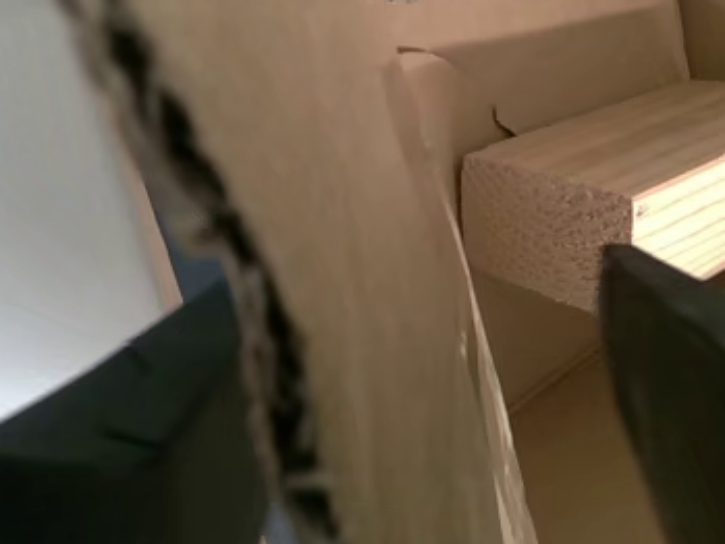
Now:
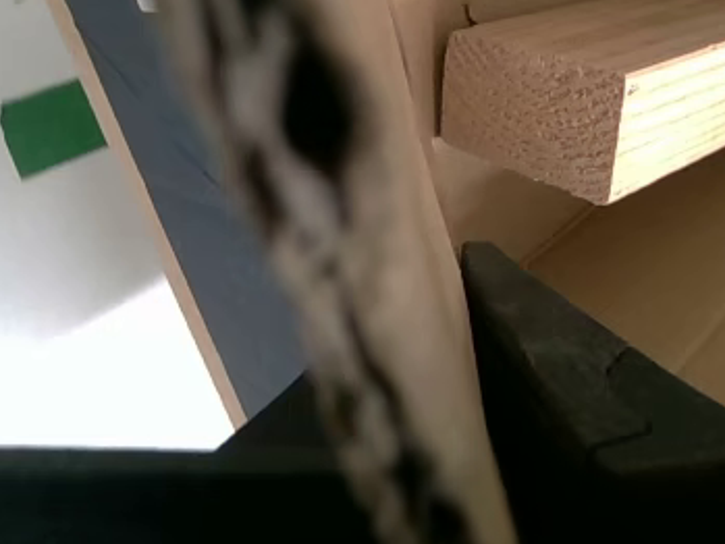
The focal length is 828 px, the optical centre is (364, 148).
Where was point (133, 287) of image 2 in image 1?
hidden
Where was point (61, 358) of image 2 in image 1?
hidden
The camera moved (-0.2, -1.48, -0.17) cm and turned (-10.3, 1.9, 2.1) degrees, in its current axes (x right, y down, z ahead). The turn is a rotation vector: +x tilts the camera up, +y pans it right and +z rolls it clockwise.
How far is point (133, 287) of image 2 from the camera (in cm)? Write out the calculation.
In image 1: hidden, so can't triangulate
Depth ≈ 19.8 cm
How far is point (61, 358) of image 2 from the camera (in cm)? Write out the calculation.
In image 1: hidden, so can't triangulate
Depth ≈ 19.0 cm
